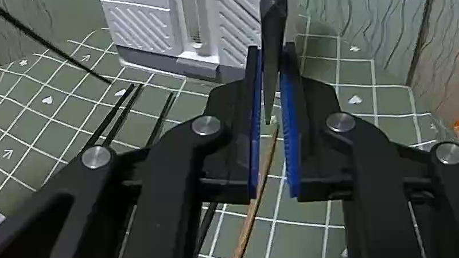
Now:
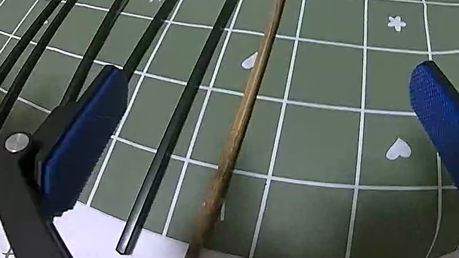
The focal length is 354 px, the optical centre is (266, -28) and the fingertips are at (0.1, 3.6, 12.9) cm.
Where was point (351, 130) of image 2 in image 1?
[319, 239]
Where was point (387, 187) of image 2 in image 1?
out of view
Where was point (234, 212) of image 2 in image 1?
out of view
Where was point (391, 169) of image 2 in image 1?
out of view
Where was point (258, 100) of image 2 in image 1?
[256, 219]
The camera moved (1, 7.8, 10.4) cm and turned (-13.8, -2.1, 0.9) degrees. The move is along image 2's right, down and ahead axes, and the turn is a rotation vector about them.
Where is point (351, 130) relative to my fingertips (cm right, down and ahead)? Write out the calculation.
Same point in image 1: (319, 239)
Lens distortion: too large to triangulate
Estimated depth: about 19.0 cm
Right of the camera: about 5.0 cm
Down from the camera: about 9.3 cm
From the fingertips = (right, down, depth) - fingertips = (5.0, 9.3, 19.0) - (0.1, 3.6, 12.9) = (4.9, 5.7, 6.1) cm
Would closing now pinch that exact spot? no
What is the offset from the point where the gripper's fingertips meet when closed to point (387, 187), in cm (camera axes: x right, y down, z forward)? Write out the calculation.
Same point in image 1: out of view, so can't triangulate
Estimated depth: about 15.9 cm
Right of the camera: about 6.6 cm
Down from the camera: about 11.8 cm
From the fingertips = (right, down, depth) - fingertips = (6.6, 11.8, 15.9) - (0.1, 3.6, 12.9) = (6.5, 8.2, 3.0) cm
Would closing now pinch that exact spot? no
